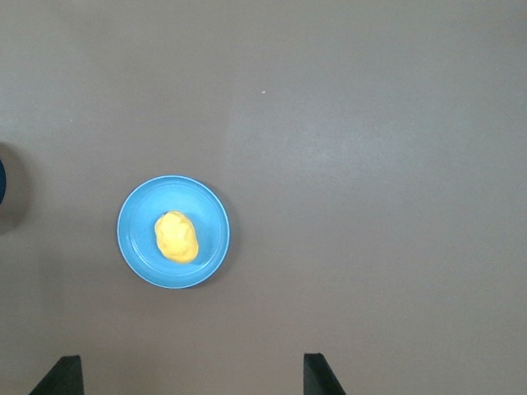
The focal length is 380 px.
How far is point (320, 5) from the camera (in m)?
0.609
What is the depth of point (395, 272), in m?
0.646
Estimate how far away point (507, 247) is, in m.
0.622
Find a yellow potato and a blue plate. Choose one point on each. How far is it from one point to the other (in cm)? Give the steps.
Yellow potato: pixel (175, 234), depth ≈ 62.0 cm
Blue plate: pixel (162, 194), depth ≈ 65.9 cm
Offset in the image plane ≈ 7.5 cm
Depth offset = 65.9 − 62.0 = 3.9 cm
Total distance = √(offset in the image plane² + depth offset²) = √(7.5² + 3.9²) = 8.5 cm
